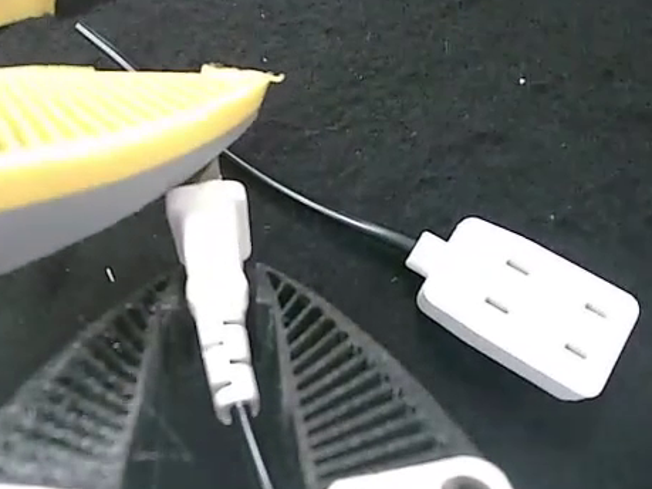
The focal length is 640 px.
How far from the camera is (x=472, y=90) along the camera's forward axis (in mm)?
209

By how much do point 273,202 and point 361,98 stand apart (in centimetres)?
4.5

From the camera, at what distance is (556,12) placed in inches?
8.55

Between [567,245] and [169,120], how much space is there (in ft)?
0.449

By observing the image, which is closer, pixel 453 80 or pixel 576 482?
pixel 576 482

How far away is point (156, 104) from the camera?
0.327ft

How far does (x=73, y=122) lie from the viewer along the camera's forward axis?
9.0cm

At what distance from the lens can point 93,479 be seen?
78 millimetres

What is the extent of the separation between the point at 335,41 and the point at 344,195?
0.055 m

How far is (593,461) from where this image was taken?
17.8cm

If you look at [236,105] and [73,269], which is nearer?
[236,105]

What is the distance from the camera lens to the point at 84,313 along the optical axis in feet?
0.611

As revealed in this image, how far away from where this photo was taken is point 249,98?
11.4 cm

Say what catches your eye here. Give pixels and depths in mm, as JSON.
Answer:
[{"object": "white two-prong plug", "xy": [212, 256], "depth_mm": 118}, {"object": "white outlet socket", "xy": [527, 307], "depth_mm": 170}]

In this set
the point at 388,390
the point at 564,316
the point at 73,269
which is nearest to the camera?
the point at 388,390

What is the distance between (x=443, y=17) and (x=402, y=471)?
17.2cm

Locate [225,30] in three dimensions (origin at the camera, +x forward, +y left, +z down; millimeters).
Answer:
(213, 34, -73)

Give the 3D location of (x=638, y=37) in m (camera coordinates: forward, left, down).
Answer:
(0.215, -0.100, -0.067)
